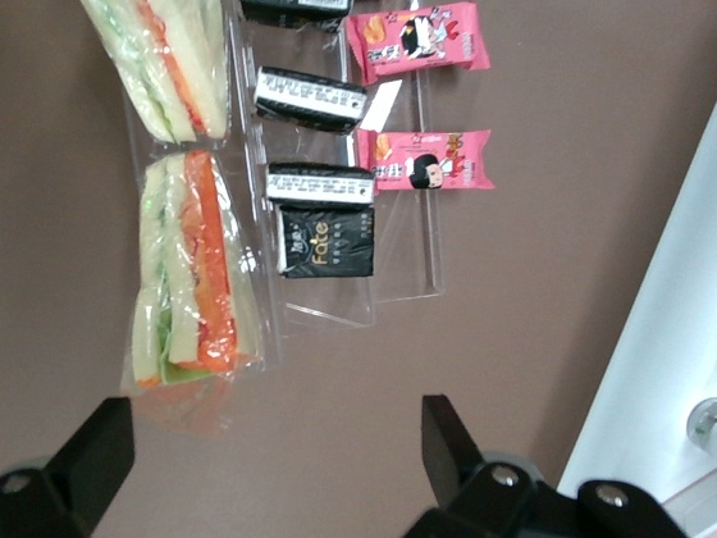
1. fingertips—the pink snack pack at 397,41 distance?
Close to 13 in.
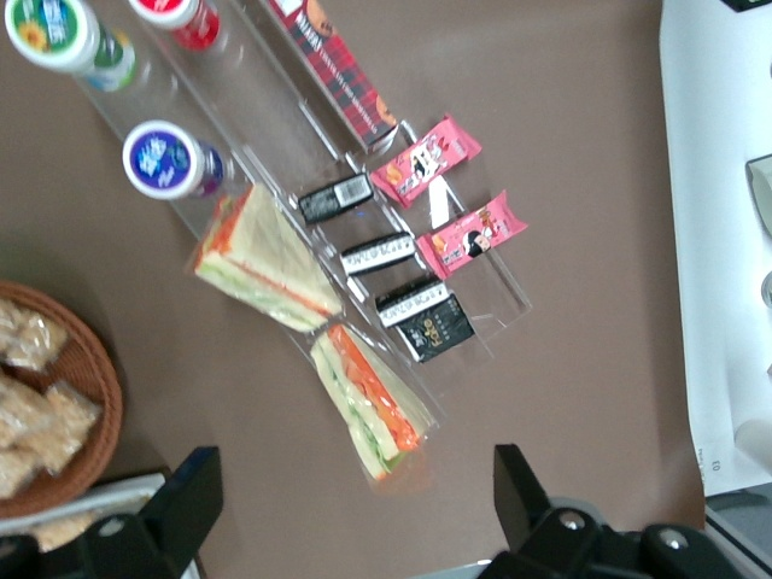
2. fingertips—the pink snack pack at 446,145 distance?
Close to 17 in.
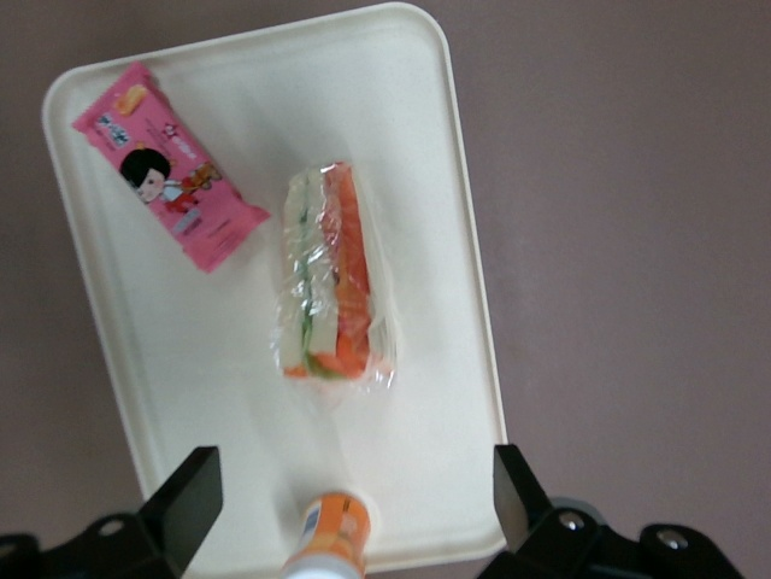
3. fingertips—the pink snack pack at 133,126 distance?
Close to 9 in.
